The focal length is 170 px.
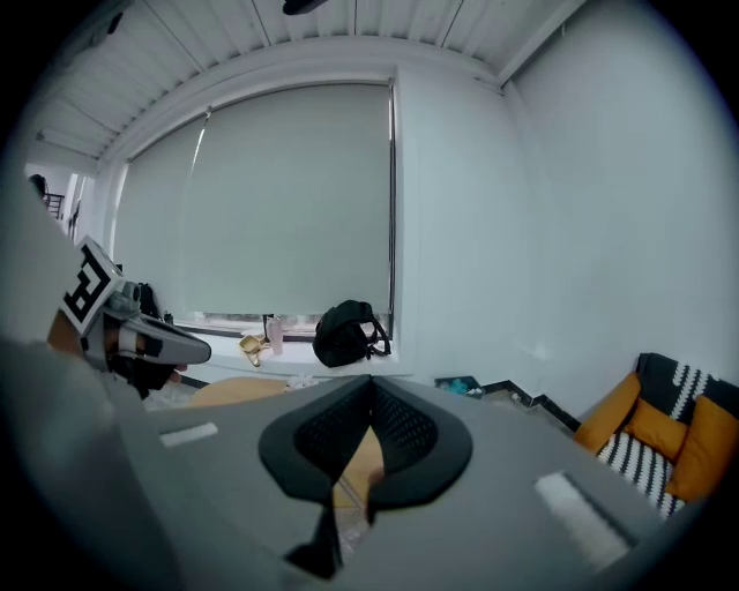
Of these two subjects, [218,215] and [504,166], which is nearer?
[504,166]

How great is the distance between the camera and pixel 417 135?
2.723 ft

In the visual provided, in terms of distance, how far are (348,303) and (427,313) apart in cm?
47.9

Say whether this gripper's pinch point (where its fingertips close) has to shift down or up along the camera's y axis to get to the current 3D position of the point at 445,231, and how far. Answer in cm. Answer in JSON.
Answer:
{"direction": "up", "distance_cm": 39.9}

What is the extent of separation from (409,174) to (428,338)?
0.955 meters

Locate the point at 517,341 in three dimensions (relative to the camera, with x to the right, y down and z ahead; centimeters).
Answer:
(107.1, 36.1, 105.9)

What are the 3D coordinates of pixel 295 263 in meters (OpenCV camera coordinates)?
(-0.524, -0.192, 1.099)

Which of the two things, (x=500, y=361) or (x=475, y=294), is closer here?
(x=475, y=294)

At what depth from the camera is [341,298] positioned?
1161 millimetres

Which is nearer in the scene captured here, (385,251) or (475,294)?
(475,294)

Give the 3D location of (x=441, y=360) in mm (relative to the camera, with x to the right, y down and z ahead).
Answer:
(429, 431, 1024)

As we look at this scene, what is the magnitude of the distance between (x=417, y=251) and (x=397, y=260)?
17.8 centimetres

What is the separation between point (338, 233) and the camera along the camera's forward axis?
1.098m

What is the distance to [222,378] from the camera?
0.955m

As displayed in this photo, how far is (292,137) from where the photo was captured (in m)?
0.955

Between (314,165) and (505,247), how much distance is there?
54.41 inches

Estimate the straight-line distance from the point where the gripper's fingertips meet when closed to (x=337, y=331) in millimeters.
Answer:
838

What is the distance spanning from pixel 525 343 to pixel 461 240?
93.7cm

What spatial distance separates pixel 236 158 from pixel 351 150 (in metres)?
0.905

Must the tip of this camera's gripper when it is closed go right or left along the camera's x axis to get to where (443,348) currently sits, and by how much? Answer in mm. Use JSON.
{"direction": "right", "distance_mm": 441}

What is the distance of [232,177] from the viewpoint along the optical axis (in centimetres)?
95.4

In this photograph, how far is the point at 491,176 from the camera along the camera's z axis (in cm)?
88.9

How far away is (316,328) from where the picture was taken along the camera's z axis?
0.993 meters

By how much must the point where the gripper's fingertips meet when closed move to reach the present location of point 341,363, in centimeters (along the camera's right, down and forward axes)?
(-17.9, 35.0, 84.2)

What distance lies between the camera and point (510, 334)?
1.043 meters
